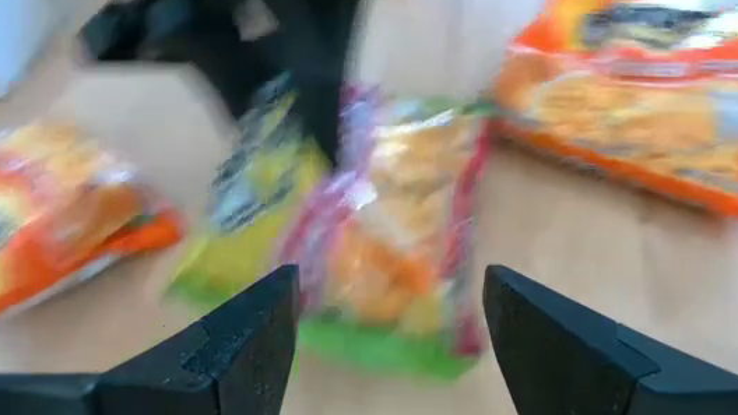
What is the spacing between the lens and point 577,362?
7.1 centimetres

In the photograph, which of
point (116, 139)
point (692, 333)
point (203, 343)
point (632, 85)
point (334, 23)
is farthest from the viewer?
point (116, 139)

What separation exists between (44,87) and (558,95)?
1.183 ft

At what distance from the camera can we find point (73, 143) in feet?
0.82

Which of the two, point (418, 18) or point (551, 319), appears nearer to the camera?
point (551, 319)

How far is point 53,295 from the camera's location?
0.24m

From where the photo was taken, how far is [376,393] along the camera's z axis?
19.6cm

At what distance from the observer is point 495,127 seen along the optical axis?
24.6cm

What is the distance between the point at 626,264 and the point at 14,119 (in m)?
0.40

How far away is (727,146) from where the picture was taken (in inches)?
8.20

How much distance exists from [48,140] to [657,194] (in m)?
0.33

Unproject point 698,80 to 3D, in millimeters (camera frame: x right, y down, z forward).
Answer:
(153, -59, 216)

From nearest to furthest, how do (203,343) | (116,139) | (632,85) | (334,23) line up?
(203,343) < (334,23) < (632,85) < (116,139)

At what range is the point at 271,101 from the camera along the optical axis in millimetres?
197

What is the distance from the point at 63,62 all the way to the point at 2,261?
21.5 cm

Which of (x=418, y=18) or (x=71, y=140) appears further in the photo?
(x=418, y=18)

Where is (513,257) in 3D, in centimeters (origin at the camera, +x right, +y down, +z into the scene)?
(7.0, 2.4, 22.2)

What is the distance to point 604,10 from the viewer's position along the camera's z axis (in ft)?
0.83

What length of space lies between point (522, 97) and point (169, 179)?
0.678ft

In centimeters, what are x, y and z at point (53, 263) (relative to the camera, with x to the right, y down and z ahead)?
(-15.3, 2.7, 21.1)

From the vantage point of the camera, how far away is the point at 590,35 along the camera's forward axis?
9.88 inches

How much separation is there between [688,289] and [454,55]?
18.6cm

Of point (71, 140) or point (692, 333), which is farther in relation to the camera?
point (71, 140)
